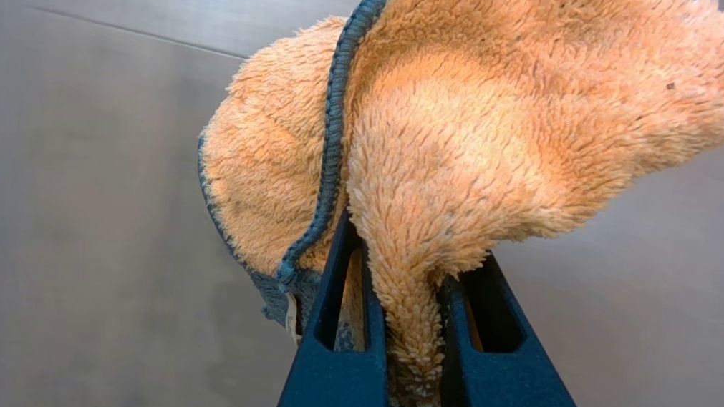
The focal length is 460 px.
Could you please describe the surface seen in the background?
It is a smooth grey surface with a thin line running across it near the top.
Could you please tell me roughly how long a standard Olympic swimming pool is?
About 50 metres.
I'm checking: the spot at pixel (457, 35) further than 67 mm from the camera? (Y/N)
Y.
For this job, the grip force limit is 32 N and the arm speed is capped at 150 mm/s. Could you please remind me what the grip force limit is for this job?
The grip force limit for this job is 32 N.
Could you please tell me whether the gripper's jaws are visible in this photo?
Yes, they are visible.
Can you tell how far the point at (49, 216) is from the camera? Tell me briefly.
Around 268 mm.
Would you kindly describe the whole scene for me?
A fluffy orange cloth with a dark blue-grey stitched edge is bunched up between two dark gripper jaws. Part of the cloth fans out above the jaws, and a smooth, plain grey surface fills the background.
How far from the camera would you say the cloth at (479, 116) is? Tell me briefly.
Roughly 94 mm from the viewpoint.
If I drew a straight line from the spot at pixel (77, 8) to the cloth at (479, 116), how long would it be? Tell me briefly.
Around 252 mm.
